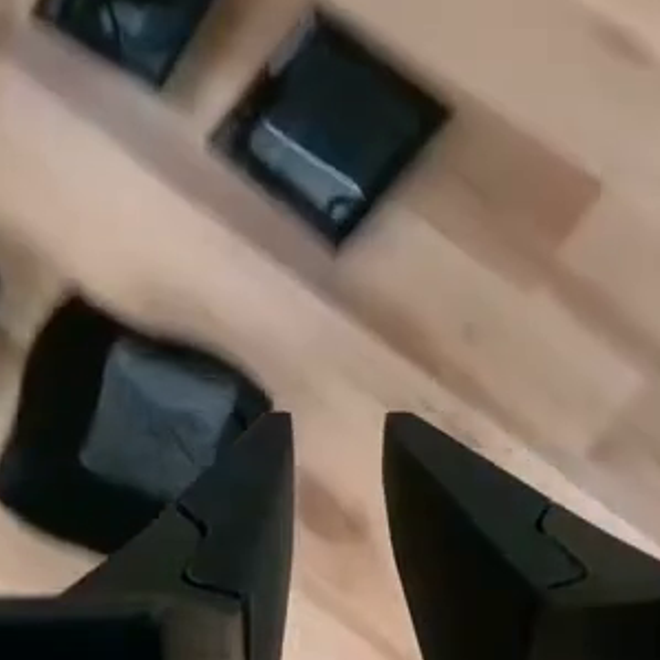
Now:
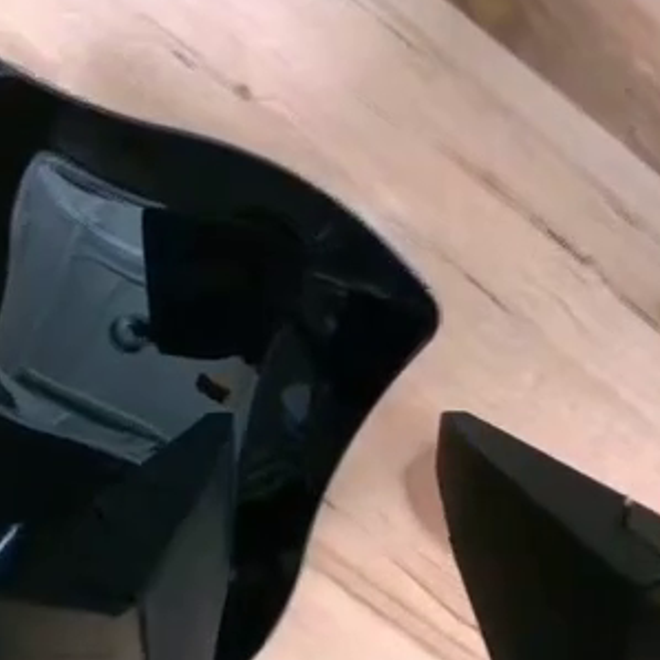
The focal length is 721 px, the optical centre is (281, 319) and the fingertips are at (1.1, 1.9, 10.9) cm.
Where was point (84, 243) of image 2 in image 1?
[133, 400]
